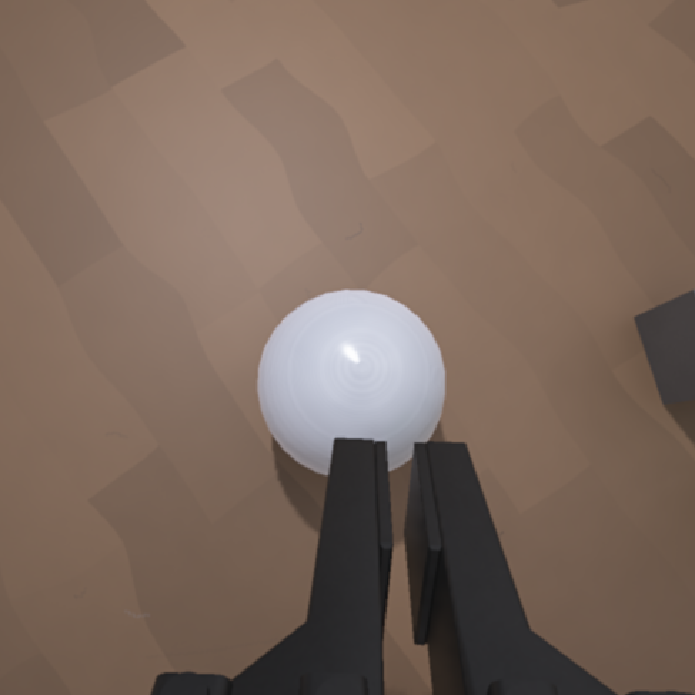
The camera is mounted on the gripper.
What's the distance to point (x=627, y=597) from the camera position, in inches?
About 7.8 inches.
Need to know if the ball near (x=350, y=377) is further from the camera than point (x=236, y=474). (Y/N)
N.
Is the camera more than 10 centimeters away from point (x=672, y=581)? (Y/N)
Y.
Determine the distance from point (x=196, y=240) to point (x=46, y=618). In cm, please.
About 13.3 centimeters.
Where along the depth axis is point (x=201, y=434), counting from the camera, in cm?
About 19.7 centimeters.
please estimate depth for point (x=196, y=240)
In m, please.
About 0.211 meters.
